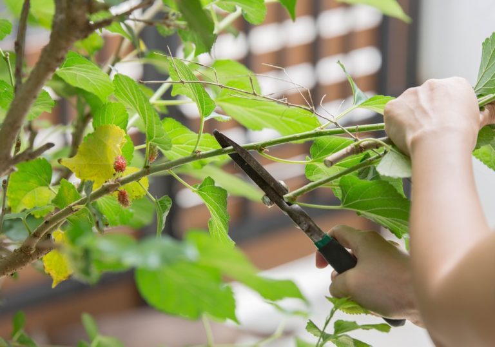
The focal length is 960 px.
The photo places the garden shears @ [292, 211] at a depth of 84.7cm.
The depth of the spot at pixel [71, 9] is 70.3cm.
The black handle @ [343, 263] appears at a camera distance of 82.8cm.
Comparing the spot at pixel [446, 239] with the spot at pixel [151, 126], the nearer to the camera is the spot at pixel [446, 239].
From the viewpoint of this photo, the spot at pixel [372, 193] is 81.1cm away.
